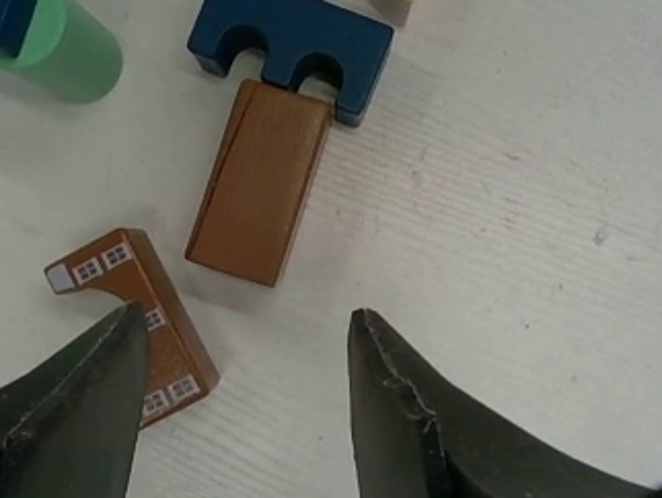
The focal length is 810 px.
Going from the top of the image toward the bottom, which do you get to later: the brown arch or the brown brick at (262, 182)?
The brown arch
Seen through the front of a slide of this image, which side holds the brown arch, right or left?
Left
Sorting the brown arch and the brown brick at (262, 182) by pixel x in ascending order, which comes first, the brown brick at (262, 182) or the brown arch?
The brown arch
